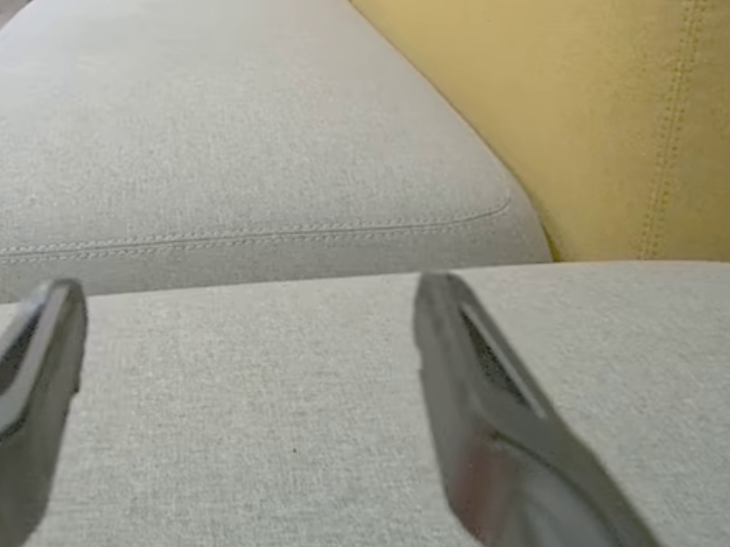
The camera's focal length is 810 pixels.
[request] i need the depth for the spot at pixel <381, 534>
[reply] Around 10.0 in.
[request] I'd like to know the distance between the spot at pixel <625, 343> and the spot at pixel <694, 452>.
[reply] Around 2.9 in.
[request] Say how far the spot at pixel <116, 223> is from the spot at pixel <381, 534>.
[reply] Around 13.8 in.
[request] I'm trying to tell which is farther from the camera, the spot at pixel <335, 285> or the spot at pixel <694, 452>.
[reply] The spot at pixel <335, 285>.
